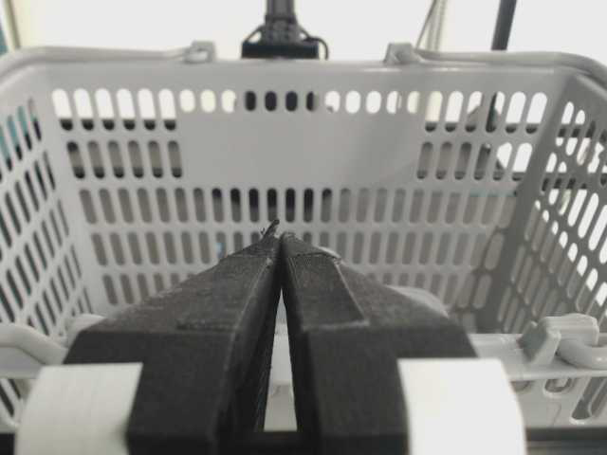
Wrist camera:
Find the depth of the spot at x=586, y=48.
The camera is 103.5cm from the spot at x=586, y=48.
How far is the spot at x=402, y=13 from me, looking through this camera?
About 95.1cm from the camera.
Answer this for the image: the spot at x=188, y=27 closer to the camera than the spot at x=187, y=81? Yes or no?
no
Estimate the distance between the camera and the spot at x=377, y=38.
About 97.2cm.
